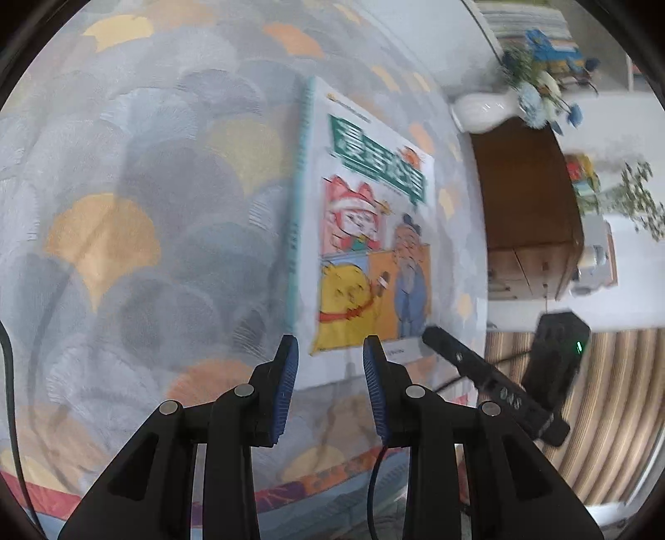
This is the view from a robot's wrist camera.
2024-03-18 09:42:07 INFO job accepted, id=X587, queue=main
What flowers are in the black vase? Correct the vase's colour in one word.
White
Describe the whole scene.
A black two-fingered gripper is held above a table covered with a cloth of overlapping grey, yellow and orange shapes. A book with colourful cartoon characters on its cover lies on the cloth. In the background are a brown wooden cabinet, a white vase with flowers, some greenery and a striped beige surface.
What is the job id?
X587
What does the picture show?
A robot gripper reaches over a patterned tablecloth with an illustrated book lying on it.
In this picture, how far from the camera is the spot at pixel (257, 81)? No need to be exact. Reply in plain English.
Roughly 119 mm.
